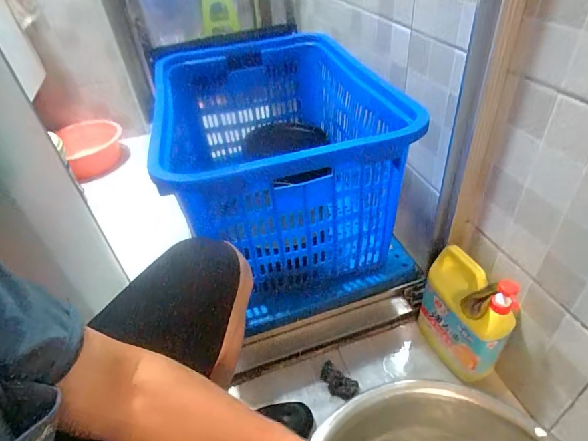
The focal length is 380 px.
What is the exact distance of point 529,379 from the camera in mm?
727

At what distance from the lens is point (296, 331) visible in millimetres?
902

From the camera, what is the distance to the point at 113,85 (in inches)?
70.52

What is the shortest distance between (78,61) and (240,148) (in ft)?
3.38

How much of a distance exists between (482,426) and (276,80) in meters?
1.01

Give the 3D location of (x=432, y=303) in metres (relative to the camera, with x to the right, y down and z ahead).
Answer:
(0.298, 0.178, 0.815)

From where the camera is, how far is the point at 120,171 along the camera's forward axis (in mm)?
1985

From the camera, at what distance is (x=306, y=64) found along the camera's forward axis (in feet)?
3.53

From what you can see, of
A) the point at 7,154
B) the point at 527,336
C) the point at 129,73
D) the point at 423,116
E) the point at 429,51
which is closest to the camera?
the point at 7,154

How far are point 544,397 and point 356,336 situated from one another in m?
0.38

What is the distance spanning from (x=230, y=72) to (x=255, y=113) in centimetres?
13.8

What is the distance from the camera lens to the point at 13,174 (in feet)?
1.53

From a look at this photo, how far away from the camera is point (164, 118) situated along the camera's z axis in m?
1.13

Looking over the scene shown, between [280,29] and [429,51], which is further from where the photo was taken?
[280,29]

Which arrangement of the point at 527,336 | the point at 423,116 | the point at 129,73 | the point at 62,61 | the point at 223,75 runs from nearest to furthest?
the point at 423,116 → the point at 527,336 → the point at 223,75 → the point at 62,61 → the point at 129,73

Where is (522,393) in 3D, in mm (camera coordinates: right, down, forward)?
(452, 342, 748)

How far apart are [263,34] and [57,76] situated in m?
1.10

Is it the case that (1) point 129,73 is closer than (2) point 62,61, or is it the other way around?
(2) point 62,61

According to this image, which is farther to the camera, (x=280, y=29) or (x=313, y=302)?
(x=280, y=29)

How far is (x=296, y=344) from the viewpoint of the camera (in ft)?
2.92

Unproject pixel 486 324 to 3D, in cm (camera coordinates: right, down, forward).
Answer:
(34.1, 18.4, 67.3)

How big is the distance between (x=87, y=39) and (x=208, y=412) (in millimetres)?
1823

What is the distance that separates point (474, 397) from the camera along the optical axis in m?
0.66
